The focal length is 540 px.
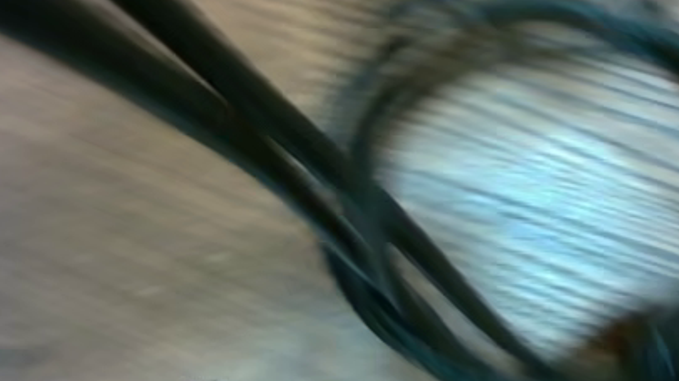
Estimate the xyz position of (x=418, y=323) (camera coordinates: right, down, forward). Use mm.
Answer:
(23, 39, 155)

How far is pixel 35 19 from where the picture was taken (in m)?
0.193

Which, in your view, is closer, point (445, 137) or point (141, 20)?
point (445, 137)

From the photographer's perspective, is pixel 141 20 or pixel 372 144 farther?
pixel 141 20

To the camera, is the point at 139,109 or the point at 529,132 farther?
the point at 139,109

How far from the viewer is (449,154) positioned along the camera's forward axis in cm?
16.3

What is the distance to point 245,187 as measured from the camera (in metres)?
0.171

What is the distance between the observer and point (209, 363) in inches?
6.44

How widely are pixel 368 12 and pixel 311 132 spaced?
0.140 ft

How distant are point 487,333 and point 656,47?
100mm

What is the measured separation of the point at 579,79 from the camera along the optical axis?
0.160 m

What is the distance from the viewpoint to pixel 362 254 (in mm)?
161

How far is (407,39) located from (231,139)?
0.063m

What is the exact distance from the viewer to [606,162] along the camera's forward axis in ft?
0.506

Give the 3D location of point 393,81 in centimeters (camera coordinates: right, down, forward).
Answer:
(1.7, -3.4, 16.9)

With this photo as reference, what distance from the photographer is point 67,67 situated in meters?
0.188

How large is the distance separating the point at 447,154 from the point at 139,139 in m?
0.098

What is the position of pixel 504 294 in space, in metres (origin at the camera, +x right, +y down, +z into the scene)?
(0.048, 0.030, 0.153)

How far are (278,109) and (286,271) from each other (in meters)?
0.051

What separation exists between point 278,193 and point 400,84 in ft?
0.165

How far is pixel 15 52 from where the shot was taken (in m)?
0.193
